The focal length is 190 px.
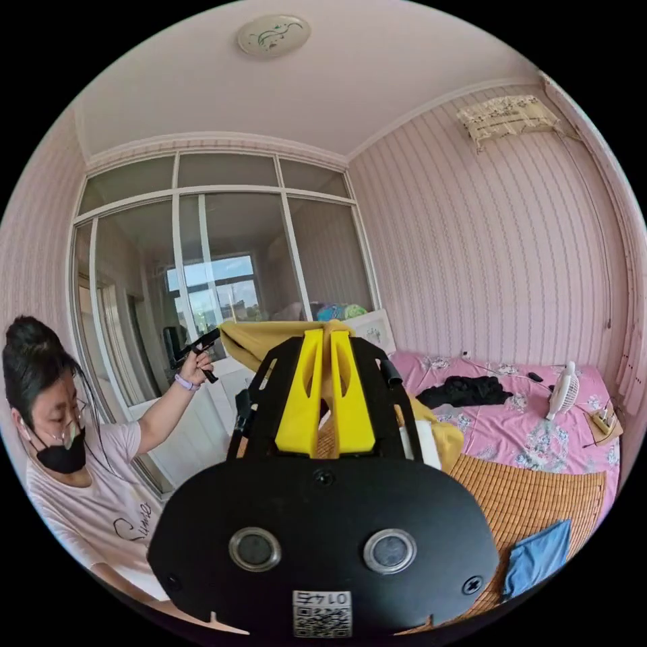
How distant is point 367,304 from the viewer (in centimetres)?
217.9

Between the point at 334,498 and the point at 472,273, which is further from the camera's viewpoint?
the point at 472,273

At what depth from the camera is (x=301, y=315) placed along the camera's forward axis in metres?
1.69

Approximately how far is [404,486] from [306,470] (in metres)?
0.03

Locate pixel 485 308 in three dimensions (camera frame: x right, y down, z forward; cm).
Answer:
(137.0, -17.3, 124.3)

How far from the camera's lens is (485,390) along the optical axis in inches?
38.08

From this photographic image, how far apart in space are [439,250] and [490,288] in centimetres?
55.6

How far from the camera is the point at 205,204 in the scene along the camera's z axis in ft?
3.76

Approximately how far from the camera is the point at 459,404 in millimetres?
979

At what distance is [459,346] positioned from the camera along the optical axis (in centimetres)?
150.8

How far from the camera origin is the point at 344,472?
45 millimetres

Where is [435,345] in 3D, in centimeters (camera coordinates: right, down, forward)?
(112.3, 16.5, 170.4)

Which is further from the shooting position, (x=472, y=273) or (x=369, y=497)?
(x=472, y=273)

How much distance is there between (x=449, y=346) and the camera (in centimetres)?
158.3

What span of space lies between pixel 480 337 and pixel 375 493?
1.89 metres

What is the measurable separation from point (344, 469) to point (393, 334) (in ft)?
7.11

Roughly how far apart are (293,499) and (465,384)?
147.5cm

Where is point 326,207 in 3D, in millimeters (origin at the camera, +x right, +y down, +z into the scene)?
(37, -1294, 1779)

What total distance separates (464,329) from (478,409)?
2.667ft

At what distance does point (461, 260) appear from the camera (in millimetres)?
1296

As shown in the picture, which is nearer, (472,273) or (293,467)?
(293,467)
